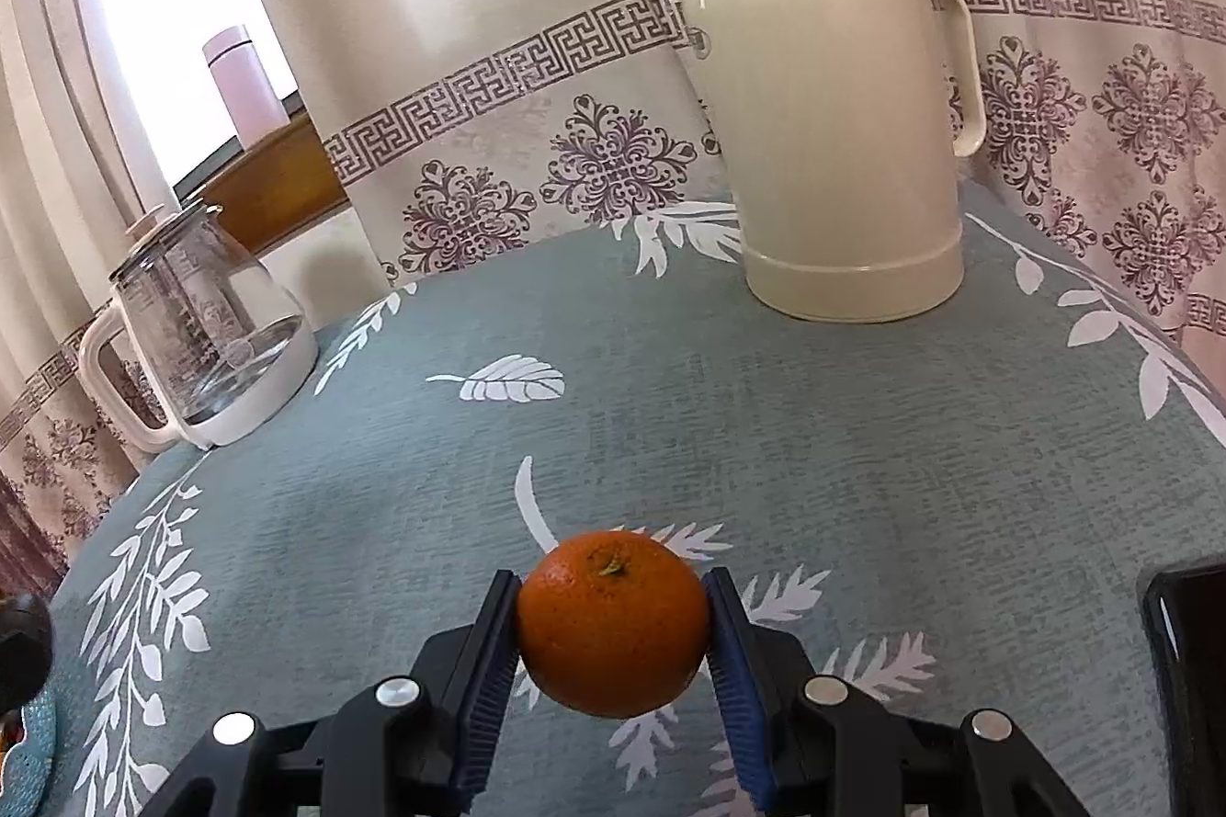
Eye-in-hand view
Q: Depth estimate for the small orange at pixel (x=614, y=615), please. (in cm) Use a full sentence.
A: The camera sees the small orange at pixel (x=614, y=615) at a depth of 10 cm.
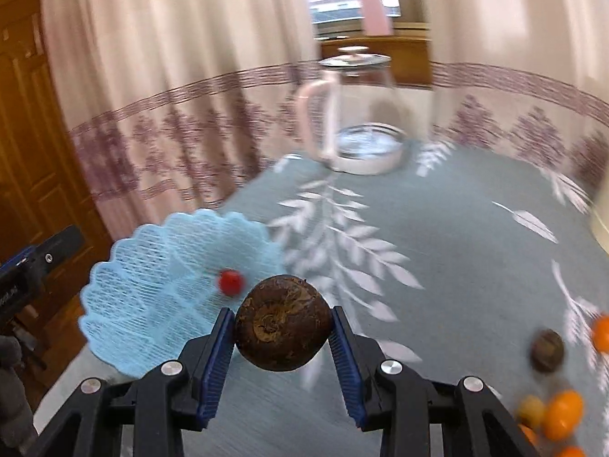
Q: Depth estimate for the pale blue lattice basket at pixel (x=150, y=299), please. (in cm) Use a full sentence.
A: The camera sees the pale blue lattice basket at pixel (x=150, y=299) at a depth of 30 cm.
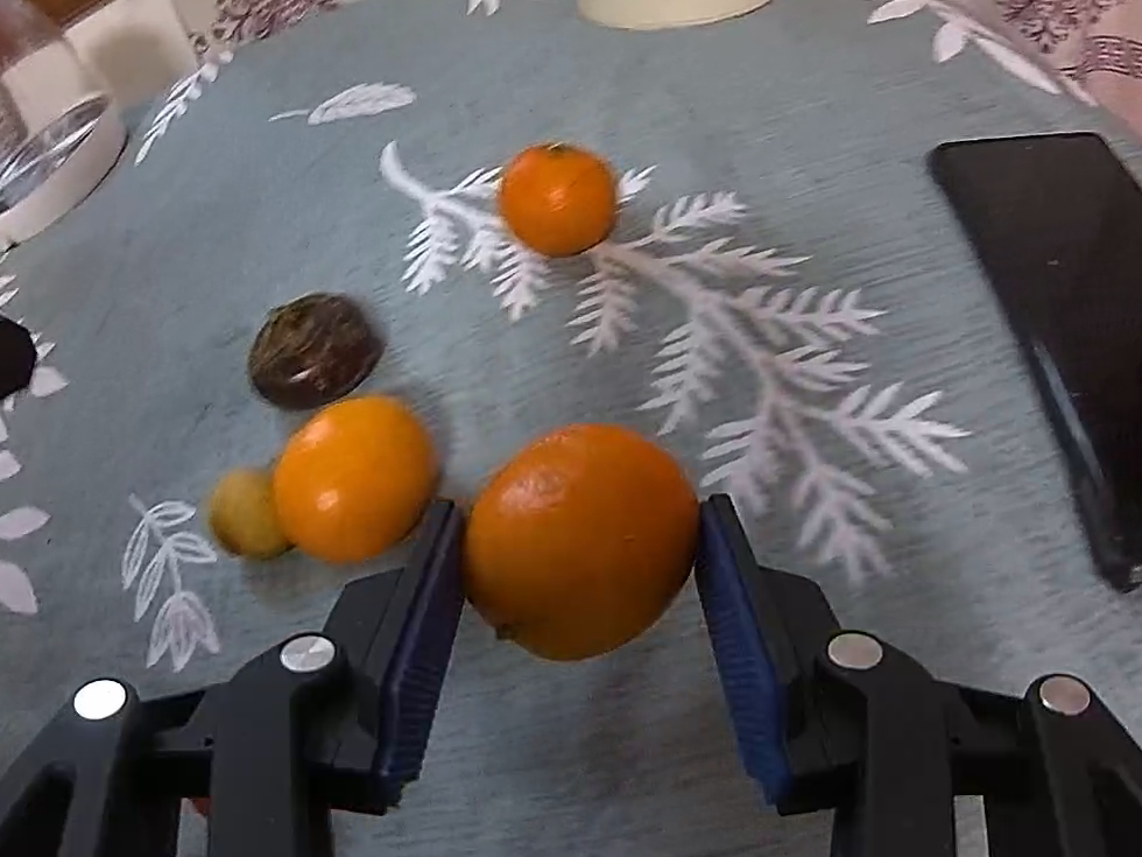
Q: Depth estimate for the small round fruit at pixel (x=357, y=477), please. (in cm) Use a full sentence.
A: The camera sees the small round fruit at pixel (x=357, y=477) at a depth of 16 cm.
